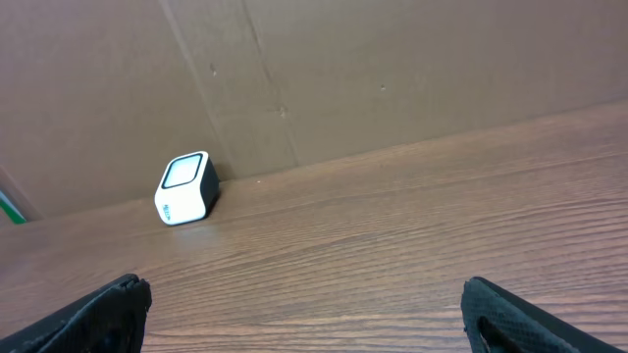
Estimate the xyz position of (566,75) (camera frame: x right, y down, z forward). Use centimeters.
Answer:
(41.5, -16.1, 51.1)

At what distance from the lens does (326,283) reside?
34.7 cm

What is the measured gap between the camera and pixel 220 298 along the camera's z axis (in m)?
0.374

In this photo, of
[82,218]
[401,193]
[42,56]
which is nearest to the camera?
[401,193]

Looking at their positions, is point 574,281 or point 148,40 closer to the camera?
point 574,281

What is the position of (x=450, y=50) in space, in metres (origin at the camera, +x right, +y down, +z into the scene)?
(0.229, -0.204, 0.518)

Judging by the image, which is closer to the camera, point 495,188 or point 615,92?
point 495,188

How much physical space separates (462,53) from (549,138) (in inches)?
7.37

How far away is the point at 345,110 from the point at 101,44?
18.91 inches

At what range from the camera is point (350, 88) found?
570 millimetres

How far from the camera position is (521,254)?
1.008 feet

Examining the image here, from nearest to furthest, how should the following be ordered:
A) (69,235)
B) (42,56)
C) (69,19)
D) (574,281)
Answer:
(574,281), (69,19), (42,56), (69,235)

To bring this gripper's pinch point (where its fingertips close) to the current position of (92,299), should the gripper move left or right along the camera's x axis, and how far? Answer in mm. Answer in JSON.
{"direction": "left", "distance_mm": 51}

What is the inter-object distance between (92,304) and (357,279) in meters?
0.296

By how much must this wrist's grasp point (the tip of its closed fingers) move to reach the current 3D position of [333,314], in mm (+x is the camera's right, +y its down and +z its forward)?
(22, 101, 214)

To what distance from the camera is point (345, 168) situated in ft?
1.927

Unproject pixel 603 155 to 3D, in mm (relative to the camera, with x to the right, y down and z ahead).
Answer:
(377, -26, 406)

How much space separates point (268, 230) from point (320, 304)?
0.174 metres

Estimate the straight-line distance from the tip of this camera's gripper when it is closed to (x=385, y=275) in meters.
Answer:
0.262

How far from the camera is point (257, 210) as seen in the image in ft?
1.771

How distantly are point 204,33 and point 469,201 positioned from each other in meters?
0.508

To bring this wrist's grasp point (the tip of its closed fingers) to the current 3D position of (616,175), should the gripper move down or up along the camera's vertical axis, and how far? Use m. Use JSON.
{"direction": "up", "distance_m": 0.035}

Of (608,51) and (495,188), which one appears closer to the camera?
(495,188)

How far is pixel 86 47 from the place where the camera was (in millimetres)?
607

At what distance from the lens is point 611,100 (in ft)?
1.704

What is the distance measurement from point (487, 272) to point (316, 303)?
0.169m

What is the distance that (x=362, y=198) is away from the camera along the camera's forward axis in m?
0.478
